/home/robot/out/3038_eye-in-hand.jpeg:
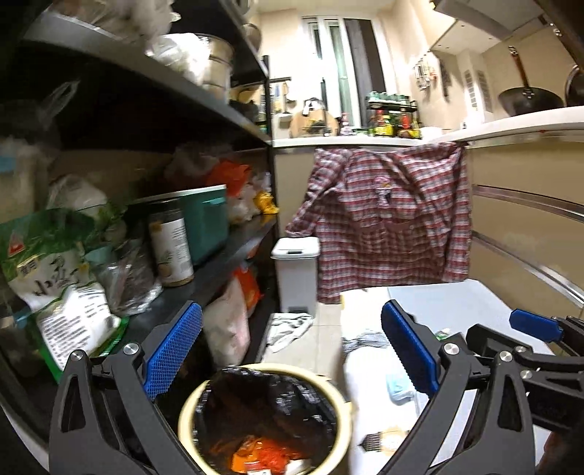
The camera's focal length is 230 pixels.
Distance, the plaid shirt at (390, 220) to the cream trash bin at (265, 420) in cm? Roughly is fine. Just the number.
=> 94
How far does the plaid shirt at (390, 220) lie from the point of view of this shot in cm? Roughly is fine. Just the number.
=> 99
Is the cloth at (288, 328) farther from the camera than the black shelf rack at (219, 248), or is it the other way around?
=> cloth
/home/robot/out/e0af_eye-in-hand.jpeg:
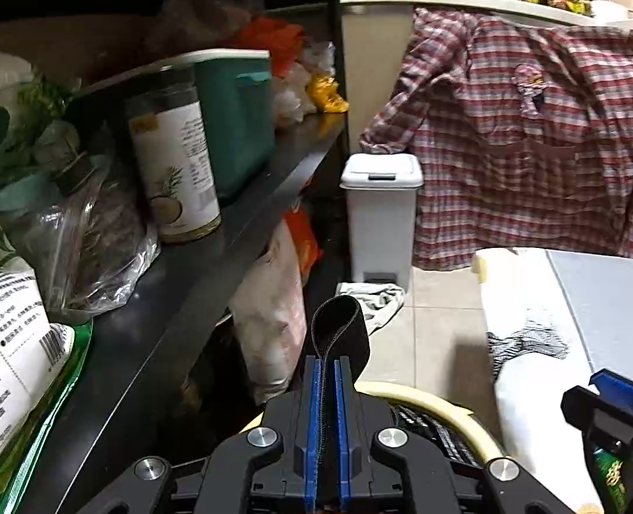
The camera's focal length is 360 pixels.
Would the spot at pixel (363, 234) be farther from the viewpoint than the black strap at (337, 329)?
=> yes
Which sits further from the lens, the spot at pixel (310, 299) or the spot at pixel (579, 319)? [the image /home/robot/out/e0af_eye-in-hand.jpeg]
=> spot at pixel (310, 299)
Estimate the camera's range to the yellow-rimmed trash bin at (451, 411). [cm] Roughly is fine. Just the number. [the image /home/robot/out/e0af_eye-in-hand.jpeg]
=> 33
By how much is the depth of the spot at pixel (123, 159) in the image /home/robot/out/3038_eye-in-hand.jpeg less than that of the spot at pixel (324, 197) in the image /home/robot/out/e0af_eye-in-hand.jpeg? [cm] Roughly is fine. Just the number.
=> 53
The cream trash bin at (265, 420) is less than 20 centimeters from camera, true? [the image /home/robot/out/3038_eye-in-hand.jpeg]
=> no
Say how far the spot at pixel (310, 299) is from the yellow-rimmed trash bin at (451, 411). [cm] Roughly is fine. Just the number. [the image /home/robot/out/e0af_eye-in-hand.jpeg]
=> 53
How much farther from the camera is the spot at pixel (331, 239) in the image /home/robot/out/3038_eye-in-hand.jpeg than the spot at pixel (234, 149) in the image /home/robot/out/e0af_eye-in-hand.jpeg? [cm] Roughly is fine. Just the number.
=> 75
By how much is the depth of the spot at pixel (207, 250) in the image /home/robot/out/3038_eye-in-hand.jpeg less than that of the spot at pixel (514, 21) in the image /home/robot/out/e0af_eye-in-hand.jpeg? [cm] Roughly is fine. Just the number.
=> 27
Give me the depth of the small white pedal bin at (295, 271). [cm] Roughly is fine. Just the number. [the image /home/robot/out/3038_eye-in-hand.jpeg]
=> 94
